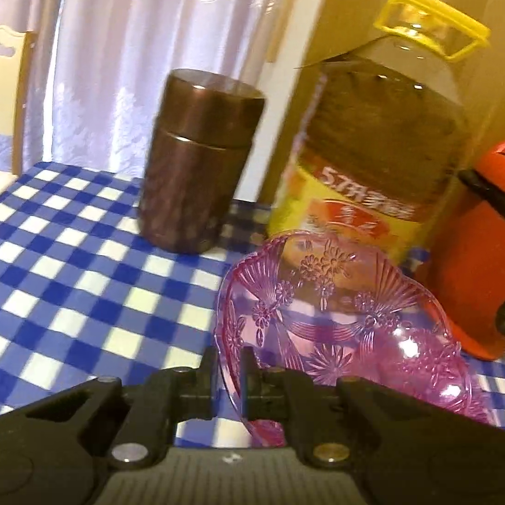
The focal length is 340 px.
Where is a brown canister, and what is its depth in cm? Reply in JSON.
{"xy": [208, 117], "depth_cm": 31.0}
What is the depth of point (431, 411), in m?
0.072
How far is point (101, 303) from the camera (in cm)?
31.1
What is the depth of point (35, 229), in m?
0.357
